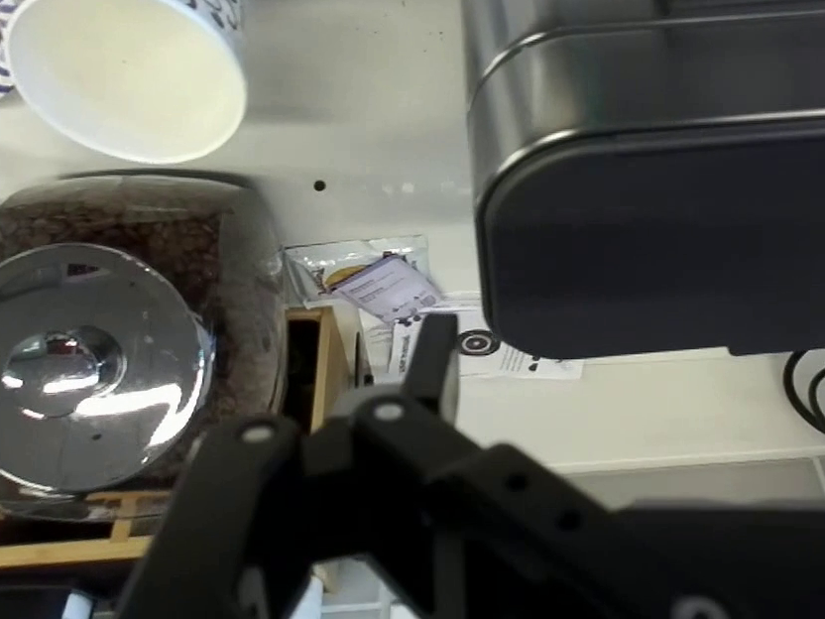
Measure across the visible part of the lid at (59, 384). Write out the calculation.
Real size ≈ 12.6 cm
Endpoints: (0, 468), (145, 265)
Size in pixels = sqrt((145 - 0)^2 + (468 - 265)^2) = 249 px
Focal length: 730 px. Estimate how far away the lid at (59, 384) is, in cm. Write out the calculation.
Depth = focal length * real size / size in pixels = 730 * 12.6 / 249 = 36.9 cm
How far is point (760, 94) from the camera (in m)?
0.21
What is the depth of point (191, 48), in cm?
30.0
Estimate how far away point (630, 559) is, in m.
0.08
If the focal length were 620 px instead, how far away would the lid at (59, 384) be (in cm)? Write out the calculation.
Depth = focal length * real size / size in pixels = 620 * 12.6 / 249 = 31.4 cm
